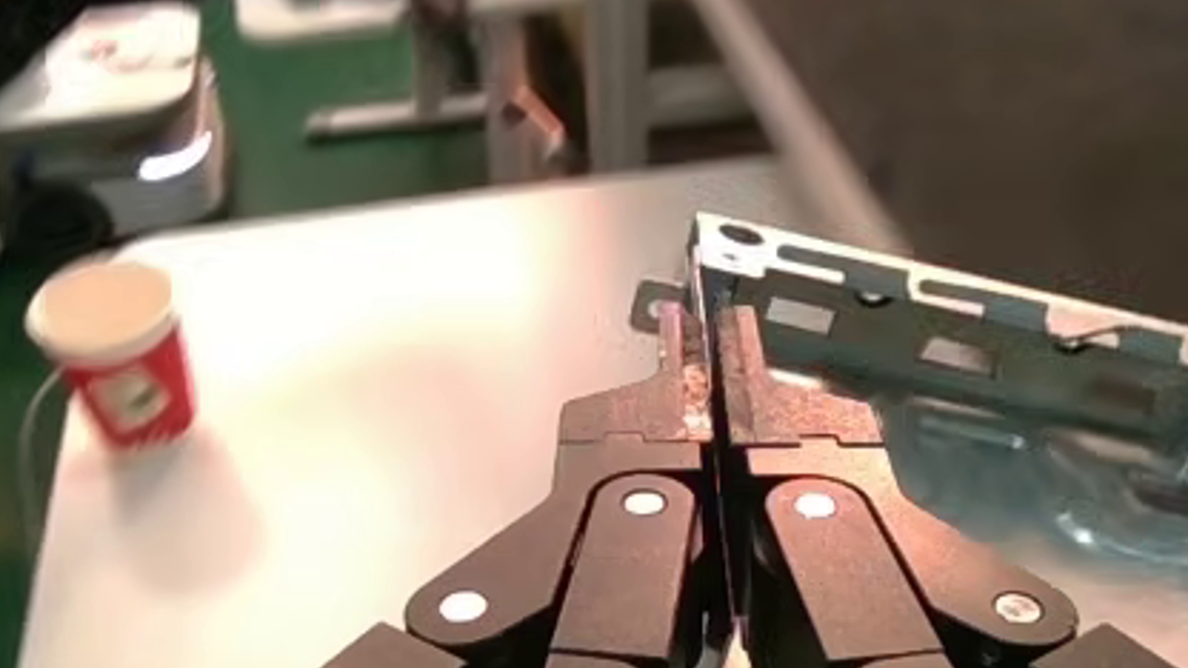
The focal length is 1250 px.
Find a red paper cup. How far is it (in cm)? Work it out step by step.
Pixel: (98, 312)
Edge pixels: (90, 264), (128, 446)
Size in pixels = sqrt((128 - 90)^2 + (446 - 264)^2) = 186 px
True size: about 10.4 cm
Depth = focal length * true size / size in pixels = 1250 * 10.4 / 186 = 69.9 cm
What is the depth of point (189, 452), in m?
0.712
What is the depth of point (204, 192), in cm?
204.4
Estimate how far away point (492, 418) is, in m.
0.726
